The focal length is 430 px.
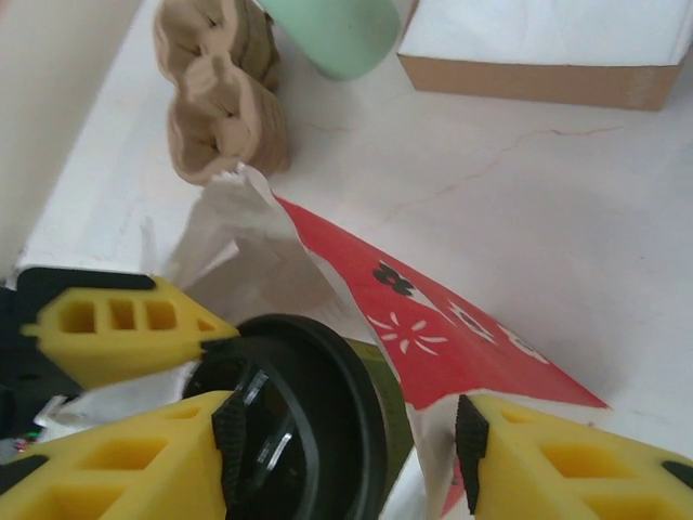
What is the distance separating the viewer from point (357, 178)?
0.43 meters

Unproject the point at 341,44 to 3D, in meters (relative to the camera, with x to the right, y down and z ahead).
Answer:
(-0.003, -0.206, 0.406)

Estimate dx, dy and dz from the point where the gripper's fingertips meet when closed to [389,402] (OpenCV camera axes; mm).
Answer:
(13, 12, 42)

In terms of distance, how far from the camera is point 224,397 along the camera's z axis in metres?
0.09

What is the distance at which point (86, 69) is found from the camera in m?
0.71

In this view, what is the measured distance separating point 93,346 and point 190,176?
30.4 cm

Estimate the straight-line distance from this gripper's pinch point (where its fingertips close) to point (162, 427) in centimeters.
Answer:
3.9

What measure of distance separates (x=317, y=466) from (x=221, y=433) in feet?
0.15

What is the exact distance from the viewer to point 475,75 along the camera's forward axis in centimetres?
35.7

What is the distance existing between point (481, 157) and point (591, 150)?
8.6 cm

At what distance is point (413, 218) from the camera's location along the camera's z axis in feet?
1.29

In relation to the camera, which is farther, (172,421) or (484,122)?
(484,122)

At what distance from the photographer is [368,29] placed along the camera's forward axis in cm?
40.5

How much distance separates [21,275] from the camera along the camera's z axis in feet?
0.41

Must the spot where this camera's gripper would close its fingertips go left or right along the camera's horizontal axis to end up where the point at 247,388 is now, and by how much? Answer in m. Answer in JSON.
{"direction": "left", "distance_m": 0.035}

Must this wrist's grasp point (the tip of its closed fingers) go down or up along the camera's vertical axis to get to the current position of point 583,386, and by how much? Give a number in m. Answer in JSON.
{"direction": "down", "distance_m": 0.057}

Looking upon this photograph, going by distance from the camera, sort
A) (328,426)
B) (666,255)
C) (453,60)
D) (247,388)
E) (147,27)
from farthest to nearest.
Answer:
1. (147,27)
2. (453,60)
3. (666,255)
4. (247,388)
5. (328,426)

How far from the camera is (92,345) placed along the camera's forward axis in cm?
12.6

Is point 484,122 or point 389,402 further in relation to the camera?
point 484,122

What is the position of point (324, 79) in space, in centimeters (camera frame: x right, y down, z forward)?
(-2.2, -20.1, 47.2)

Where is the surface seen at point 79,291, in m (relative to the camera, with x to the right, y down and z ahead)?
(-0.081, 0.010, 0.130)

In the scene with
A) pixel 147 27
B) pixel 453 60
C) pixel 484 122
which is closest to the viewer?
pixel 453 60

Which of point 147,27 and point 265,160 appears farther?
point 147,27

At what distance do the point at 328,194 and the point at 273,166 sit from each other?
2.49 inches

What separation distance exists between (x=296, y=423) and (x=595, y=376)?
268mm

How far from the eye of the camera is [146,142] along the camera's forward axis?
58.9 centimetres

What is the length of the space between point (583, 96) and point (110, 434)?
1.258 ft
